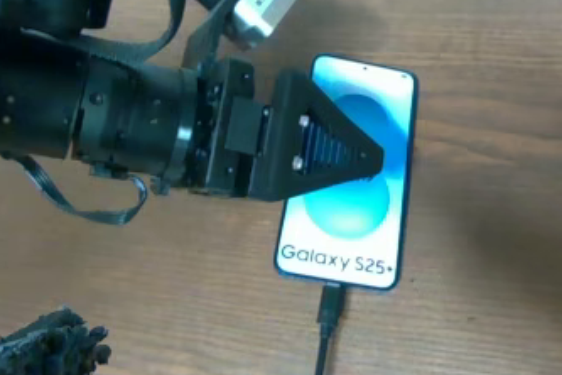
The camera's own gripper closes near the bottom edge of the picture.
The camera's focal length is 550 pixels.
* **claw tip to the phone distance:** 251 mm
